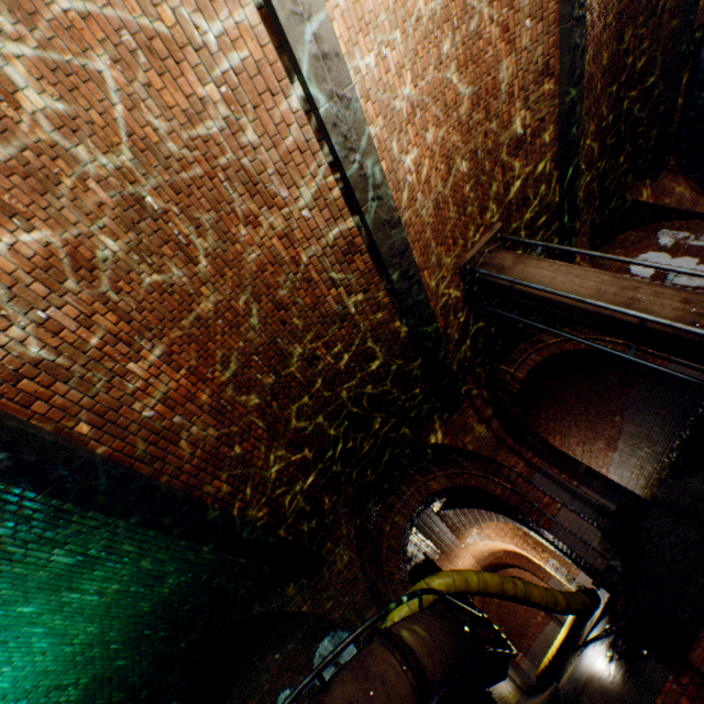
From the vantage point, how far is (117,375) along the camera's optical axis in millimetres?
4070

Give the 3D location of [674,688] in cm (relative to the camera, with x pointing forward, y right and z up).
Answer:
(447, 410, -427)

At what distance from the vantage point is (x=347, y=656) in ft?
25.4

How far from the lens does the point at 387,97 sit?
4723mm

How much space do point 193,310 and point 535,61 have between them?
7066 mm

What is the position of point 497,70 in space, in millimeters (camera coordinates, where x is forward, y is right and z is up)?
(5871, 2431, 4688)

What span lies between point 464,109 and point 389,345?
418 centimetres

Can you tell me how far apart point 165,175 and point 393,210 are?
2960 millimetres

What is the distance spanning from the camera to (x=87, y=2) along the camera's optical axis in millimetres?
2896

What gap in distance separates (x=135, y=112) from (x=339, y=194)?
233 centimetres

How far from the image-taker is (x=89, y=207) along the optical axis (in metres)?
3.45

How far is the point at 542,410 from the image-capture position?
45.1 ft

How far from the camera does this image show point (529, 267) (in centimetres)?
684

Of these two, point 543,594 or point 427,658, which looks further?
point 543,594

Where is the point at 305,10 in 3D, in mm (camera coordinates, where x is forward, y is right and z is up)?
(3484, -463, 3381)

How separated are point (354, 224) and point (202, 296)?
2308 mm

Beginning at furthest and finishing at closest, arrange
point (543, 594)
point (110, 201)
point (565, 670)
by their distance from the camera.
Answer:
point (565, 670) > point (543, 594) > point (110, 201)

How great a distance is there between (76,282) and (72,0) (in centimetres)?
232

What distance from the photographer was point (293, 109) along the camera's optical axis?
156 inches

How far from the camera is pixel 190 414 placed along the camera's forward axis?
4863 millimetres

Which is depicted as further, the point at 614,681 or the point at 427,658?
the point at 614,681

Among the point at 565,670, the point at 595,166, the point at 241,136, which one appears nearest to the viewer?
the point at 241,136
